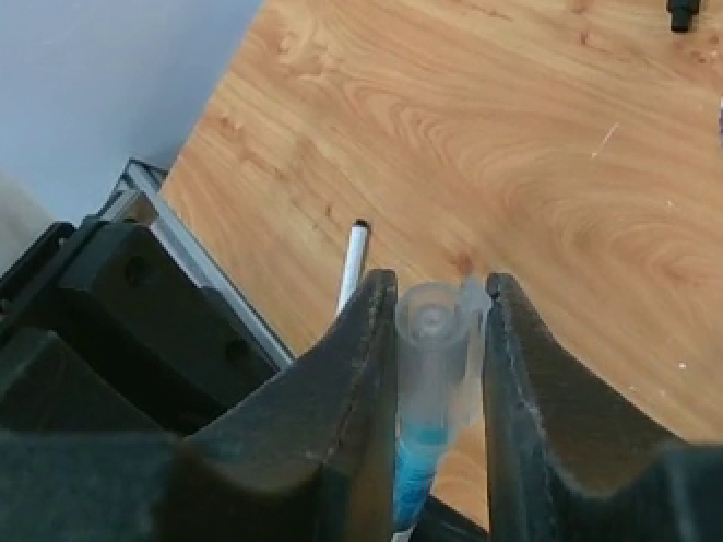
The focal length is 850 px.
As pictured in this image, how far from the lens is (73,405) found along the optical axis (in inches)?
7.41

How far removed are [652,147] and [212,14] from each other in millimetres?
481

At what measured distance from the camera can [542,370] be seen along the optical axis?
0.099m

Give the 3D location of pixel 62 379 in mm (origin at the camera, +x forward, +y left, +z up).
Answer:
(187, 62, -22)

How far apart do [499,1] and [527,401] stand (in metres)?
0.456

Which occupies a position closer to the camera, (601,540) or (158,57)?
(601,540)

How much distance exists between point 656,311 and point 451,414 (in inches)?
10.36

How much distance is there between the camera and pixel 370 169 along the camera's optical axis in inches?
21.77

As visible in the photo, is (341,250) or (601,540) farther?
(341,250)

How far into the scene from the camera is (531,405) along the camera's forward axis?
8.8 cm

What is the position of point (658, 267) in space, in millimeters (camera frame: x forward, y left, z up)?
(385, -138, 1)

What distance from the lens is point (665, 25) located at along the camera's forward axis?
1.352ft

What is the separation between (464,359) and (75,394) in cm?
9.2

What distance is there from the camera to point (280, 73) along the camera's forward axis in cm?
66.0

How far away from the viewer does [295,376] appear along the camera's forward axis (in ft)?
0.324

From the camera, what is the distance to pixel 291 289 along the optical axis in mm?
581

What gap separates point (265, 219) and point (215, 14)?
0.244 m

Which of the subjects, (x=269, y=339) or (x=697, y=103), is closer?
(x=697, y=103)

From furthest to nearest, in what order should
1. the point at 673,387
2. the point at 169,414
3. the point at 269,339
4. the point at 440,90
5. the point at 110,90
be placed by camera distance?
the point at 110,90 > the point at 269,339 > the point at 440,90 > the point at 673,387 > the point at 169,414

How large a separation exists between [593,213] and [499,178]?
68 millimetres

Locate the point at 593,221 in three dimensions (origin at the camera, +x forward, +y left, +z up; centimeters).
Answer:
(41.8, -11.6, 2.4)

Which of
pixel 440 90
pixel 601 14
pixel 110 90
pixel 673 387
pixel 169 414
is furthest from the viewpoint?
pixel 110 90

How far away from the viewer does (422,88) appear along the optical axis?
535 millimetres
